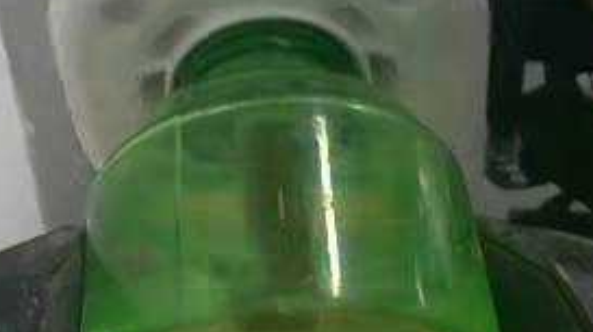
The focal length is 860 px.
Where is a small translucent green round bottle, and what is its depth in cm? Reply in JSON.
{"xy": [287, 304], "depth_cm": 7.5}
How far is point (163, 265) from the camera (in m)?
0.081
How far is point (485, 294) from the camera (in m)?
0.083
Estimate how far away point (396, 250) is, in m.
0.079
